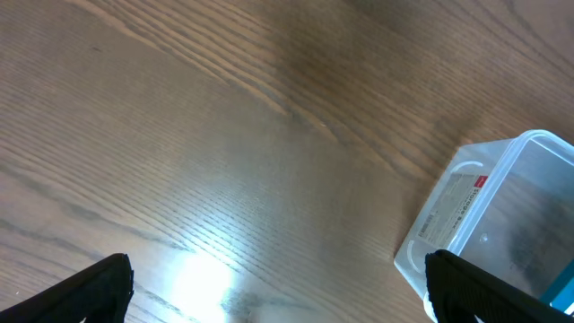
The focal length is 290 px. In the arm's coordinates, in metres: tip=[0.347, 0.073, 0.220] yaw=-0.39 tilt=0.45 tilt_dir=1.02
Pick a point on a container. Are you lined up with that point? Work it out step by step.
Container: pixel (495, 216)
Going straight down, the gripper lands at: (271, 189)
Offset right in the image ≈ 0.265 m
Offset up in the image ≈ -0.030 m
Image right, in the arm's axes = (cos(yaw), sin(yaw)) = (cos(-0.39), sin(-0.39)) = (0.925, -0.380)
Image up, in the arm's axes = (-sin(yaw), cos(yaw)) = (0.380, 0.925)
Move = offset right × image right + offset up × image up = 0.265 × (0.925, -0.380) + (-0.030) × (0.380, 0.925) = (0.234, -0.128) m
Goal = tip + move = (0.347, 0.073) + (0.234, -0.128) = (0.581, -0.055) m
Length of the move = √(0.234² + (-0.128)²) = 0.267 m
Lined up (within 0.02 m)? 0.267 ≥ 0.02, so no
